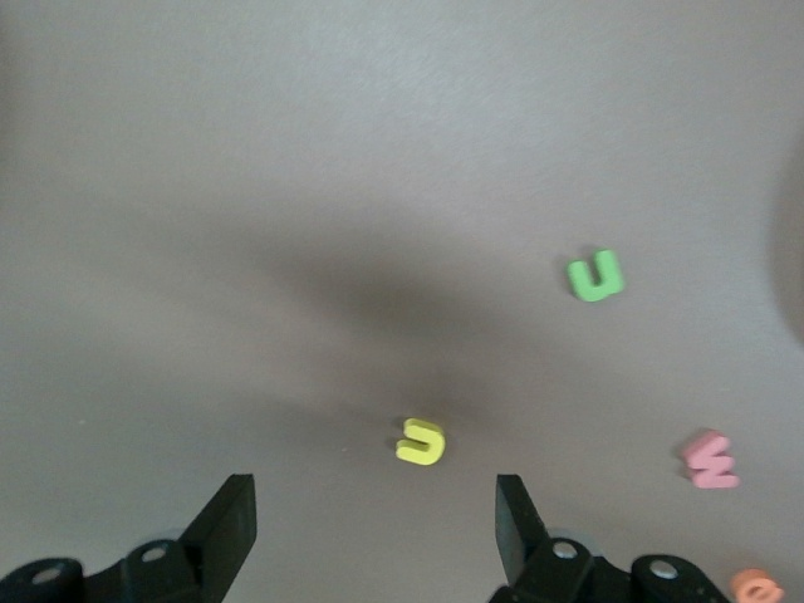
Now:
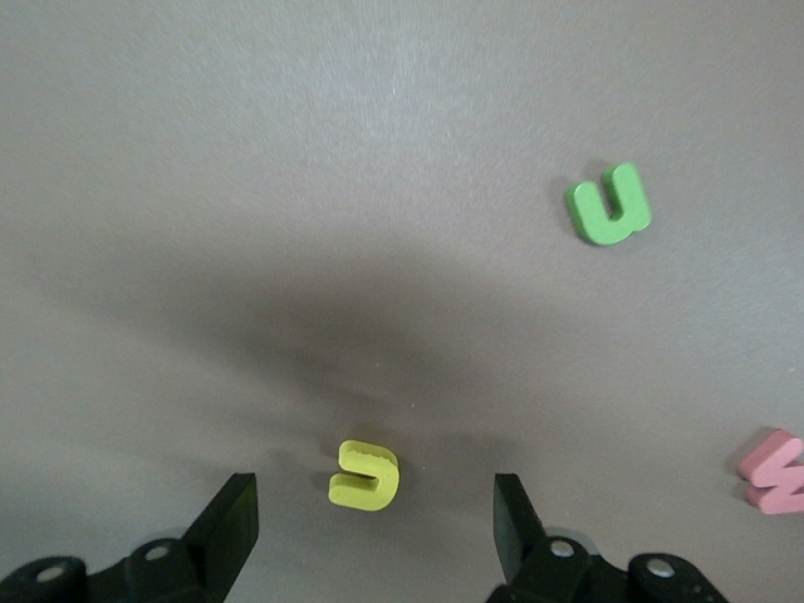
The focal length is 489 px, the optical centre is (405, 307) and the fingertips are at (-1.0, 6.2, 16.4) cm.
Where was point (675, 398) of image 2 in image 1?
[636, 405]
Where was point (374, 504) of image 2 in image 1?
[426, 460]
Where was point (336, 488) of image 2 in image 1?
[401, 448]
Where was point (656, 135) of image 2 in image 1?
[630, 229]
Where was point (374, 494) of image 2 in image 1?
[427, 454]
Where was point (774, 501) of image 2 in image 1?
[705, 479]
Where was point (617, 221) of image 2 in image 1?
[599, 287]
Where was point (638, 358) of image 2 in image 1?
[611, 377]
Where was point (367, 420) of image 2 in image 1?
[425, 405]
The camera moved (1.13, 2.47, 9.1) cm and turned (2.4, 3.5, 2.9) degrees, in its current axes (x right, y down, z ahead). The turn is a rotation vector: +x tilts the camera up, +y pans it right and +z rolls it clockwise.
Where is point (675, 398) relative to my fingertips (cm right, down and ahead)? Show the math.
Same point in image 1: (636, 405)
Lens distortion: small
Without the rotation = (636, 405) rotated by (-2.4, -3.5, -2.9) degrees = (607, 413)
Shift in x = 607 − 675 = -68 px
Pixels from centre = 607 − 405 = 202 px
Depth = (focal length × move right − pixels from centre × move ahead) ÷ shift = (489 × 1.13 − 202 × 9.1) ÷ (-68) = (552.57 − 1838.2) ÷ (-68) = -1285.63 ÷ (-68) = 18.9 cm
Right of the camera = (x − centre x) × depth ÷ focal length = (675 − 405) × 18.9 ÷ 489 = 10.4 cm
Down from the camera = (y − centre y) × depth ÷ focal length = (398 − 307) × 18.9 ÷ 489 = 3.5 cm
Offset = (right, down, depth) − fingertips = (10.4, 3.5, 18.9) − (-1.0, 6.2, 16.4) = (11.4, -2.7, 2.5) cm
Between the fingers? no
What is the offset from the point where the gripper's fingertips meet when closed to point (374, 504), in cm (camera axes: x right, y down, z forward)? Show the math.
Same point in image 1: (426, 460)
Lens distortion: small
Without the rotation = (426, 460) rotated by (-2.4, -3.5, -2.9) degrees = (405, 482)
Shift in x = 405 − 374 = 31 px
Pixels from centre = 405 − 405 = 0 px
Depth = (focal length × move right − pixels from centre × move ahead) ÷ shift = (489 × 1.13 − 0 × 9.1) ÷ 31 = (552.57 − 0) ÷ 31 = 552.57 ÷ 31 = 17.8 cm
Right of the camera = (x − centre x) × depth ÷ focal length = (374 − 405) × 17.8 ÷ 489 = -1.1 cm
Down from the camera = (y − centre y) × depth ÷ focal length = (504 − 307) × 17.8 ÷ 489 = 7.2 cm
Offset = (right, down, depth) − fingertips = (-1.1, 7.2, 17.8) − (-1.0, 6.2, 16.4) = (-0.1, 1.0, 1.4) cm
Between the fingers? maybe
